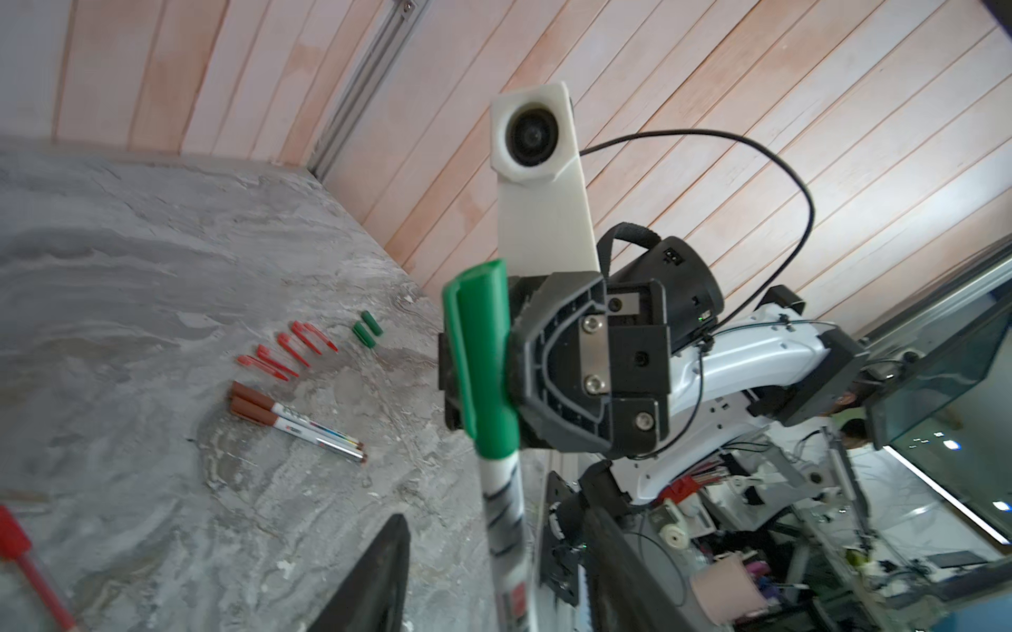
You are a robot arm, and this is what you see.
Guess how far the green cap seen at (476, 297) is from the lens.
0.078 m
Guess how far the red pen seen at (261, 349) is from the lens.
0.389 m
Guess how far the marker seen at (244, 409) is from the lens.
0.332 m
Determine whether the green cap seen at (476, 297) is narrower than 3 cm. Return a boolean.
true
